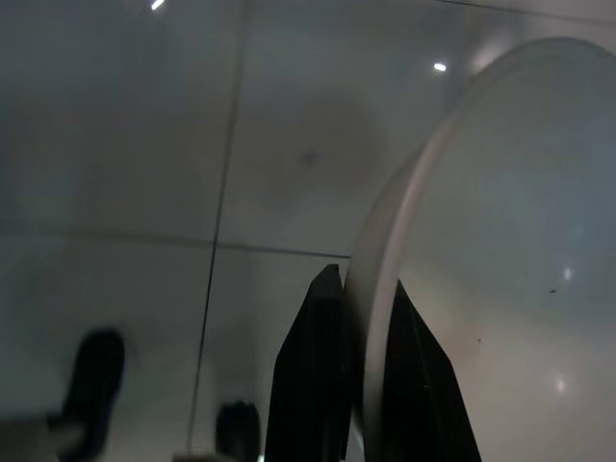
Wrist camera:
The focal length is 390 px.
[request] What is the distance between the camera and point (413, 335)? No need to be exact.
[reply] About 7 cm
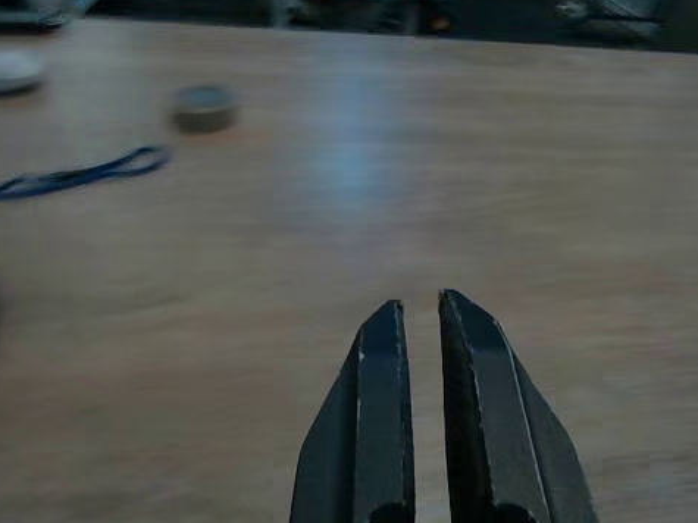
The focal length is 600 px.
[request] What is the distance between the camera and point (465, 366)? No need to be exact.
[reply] About 8 cm
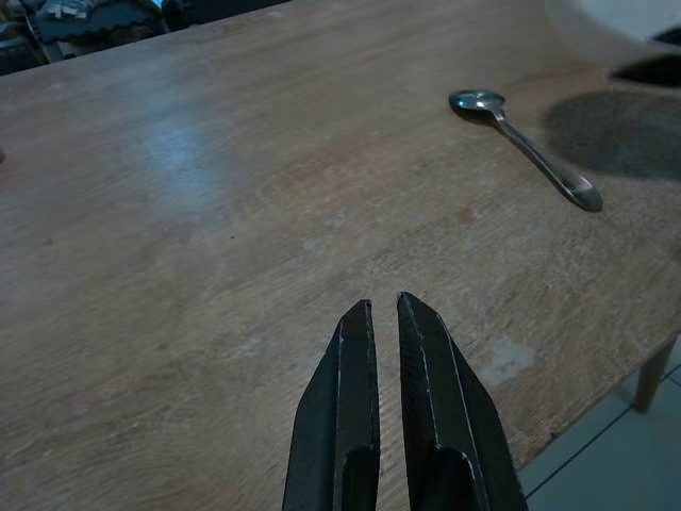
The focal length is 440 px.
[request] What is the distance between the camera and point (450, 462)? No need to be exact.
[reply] About 7 cm
